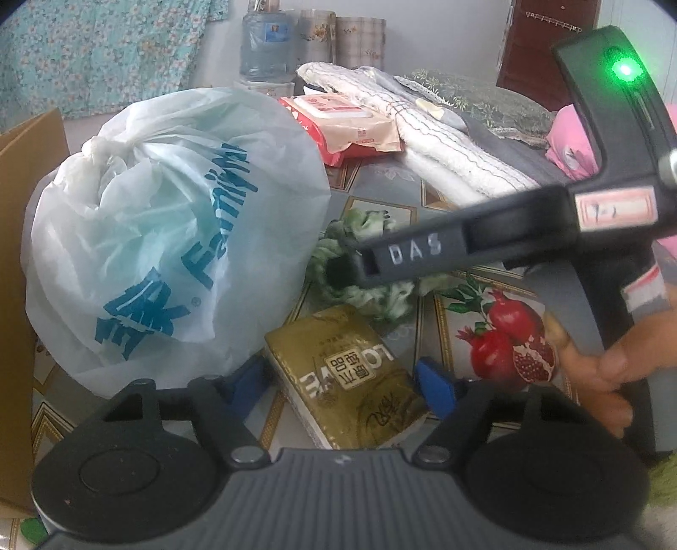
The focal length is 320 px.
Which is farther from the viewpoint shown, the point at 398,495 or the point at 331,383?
the point at 331,383

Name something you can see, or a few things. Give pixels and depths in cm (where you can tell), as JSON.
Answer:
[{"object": "folded white towel", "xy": [444, 152], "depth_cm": 31.5}, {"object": "red-and-beige wet wipes pack", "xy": [347, 123], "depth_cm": 33.4}, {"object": "gold tissue pack", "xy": [347, 380], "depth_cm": 12.5}, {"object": "tied white plastic bag", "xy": [169, 236], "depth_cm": 12.0}, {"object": "fruit-print tablecloth", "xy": [499, 338]}, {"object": "cardboard box", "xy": [16, 253]}]

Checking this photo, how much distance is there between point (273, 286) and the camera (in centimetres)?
14.4

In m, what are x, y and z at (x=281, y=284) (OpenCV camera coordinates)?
(-0.028, -0.003, 0.148)

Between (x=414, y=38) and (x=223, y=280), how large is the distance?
2294 millimetres

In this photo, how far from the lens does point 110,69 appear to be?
1002 mm

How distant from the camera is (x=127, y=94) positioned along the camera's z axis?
115.3 centimetres

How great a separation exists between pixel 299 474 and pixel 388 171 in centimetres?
33.7

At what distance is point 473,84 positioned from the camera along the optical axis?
1.932ft

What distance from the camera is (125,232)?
114 mm

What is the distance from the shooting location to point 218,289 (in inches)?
4.85

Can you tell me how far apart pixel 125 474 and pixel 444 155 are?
14.32 inches

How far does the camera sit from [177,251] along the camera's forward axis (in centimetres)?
12.0

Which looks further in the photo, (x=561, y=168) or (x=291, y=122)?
(x=561, y=168)

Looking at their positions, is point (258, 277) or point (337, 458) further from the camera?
point (258, 277)

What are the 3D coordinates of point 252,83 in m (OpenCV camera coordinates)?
(-0.446, -1.057, 1.325)

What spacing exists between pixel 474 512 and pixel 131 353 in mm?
139

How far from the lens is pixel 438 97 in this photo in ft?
1.668
